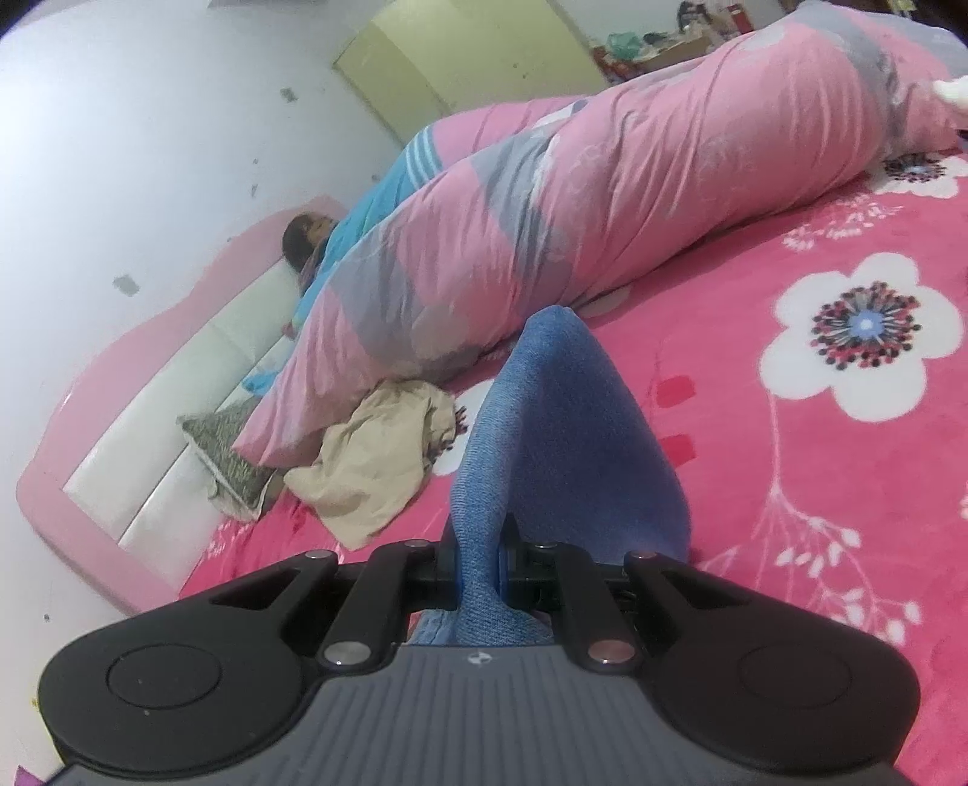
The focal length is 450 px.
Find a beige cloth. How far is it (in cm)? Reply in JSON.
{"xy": [371, 465], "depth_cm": 64.4}
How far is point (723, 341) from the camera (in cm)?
44.8
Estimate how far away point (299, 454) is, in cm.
76.1
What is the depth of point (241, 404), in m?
0.977
